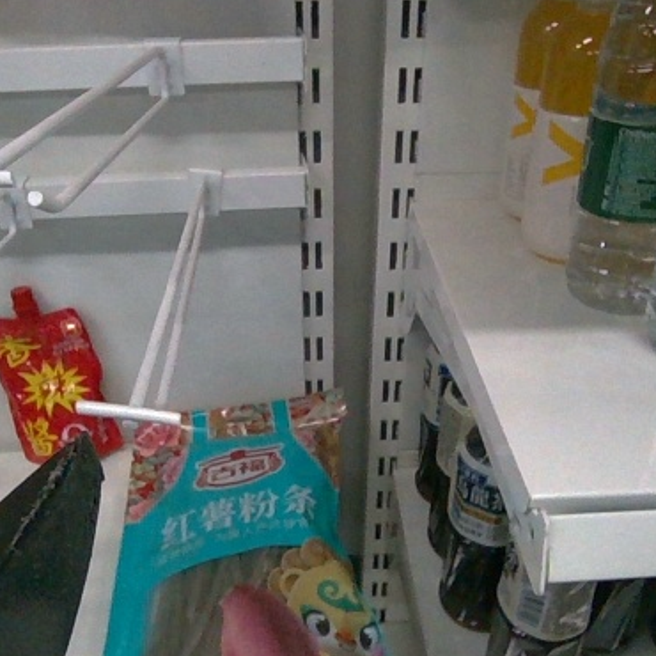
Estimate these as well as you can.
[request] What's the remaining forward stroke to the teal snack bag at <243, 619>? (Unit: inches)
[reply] approx. 8.8 inches
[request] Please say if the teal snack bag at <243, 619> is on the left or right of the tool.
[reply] left
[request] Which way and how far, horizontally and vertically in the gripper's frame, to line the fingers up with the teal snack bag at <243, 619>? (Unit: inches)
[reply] left by 2.4 inches / down by 13.5 inches
